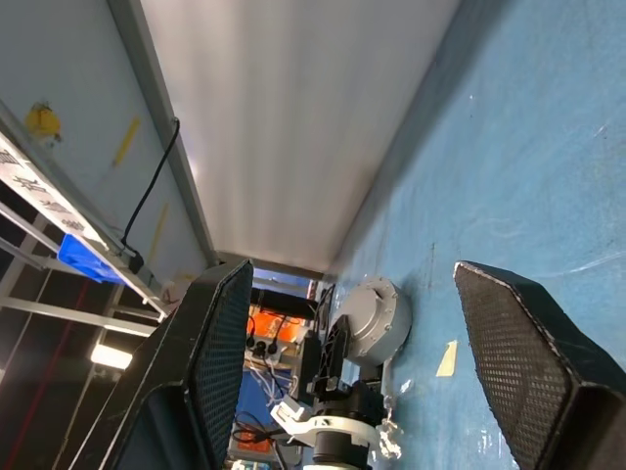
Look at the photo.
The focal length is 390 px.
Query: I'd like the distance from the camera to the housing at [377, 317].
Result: ~39.2 centimetres
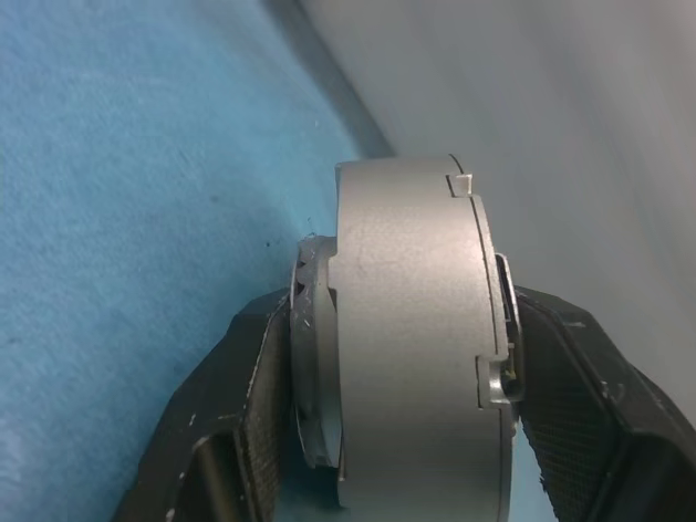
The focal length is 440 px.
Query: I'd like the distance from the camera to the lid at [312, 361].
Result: ~8.4 centimetres
